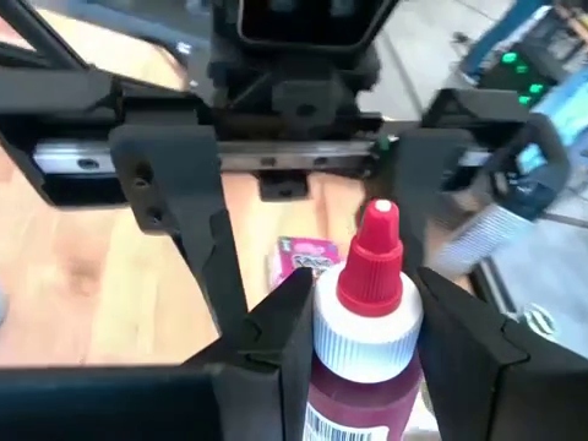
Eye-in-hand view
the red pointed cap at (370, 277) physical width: 1.1 cm
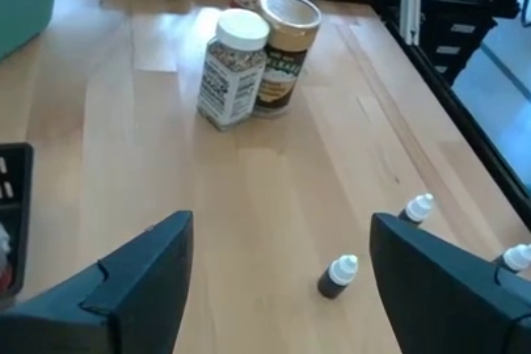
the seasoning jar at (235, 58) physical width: 5.4 cm
